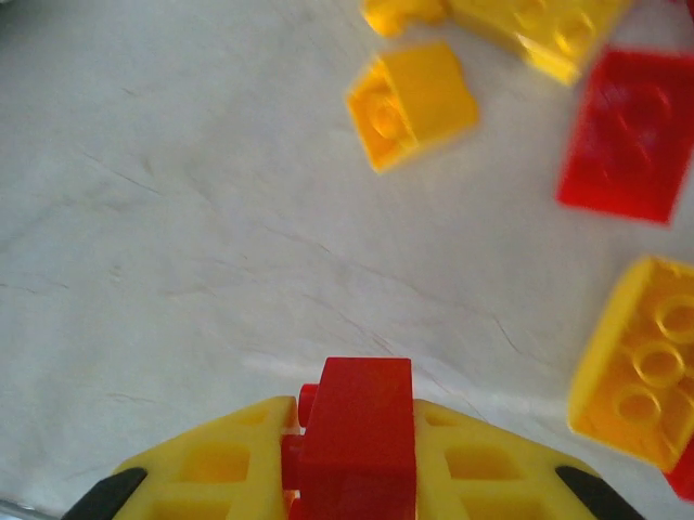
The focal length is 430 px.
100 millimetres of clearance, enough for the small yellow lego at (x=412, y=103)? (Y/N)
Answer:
Y
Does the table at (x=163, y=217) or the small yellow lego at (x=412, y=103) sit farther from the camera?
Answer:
The table
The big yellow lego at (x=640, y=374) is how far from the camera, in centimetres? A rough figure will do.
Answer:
14 centimetres
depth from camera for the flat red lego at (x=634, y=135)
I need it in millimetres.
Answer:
127 millimetres
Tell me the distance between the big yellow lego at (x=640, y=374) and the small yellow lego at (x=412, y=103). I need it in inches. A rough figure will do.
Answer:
5 inches
